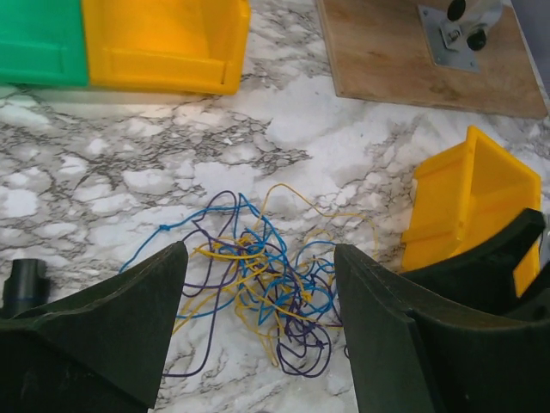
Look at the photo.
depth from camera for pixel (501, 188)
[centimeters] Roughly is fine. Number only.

41

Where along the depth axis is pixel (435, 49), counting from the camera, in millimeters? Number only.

476

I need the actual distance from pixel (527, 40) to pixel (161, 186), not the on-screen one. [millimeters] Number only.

767

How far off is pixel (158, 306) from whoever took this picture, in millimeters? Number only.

115

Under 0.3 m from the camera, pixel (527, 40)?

no

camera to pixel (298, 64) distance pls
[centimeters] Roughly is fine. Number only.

38

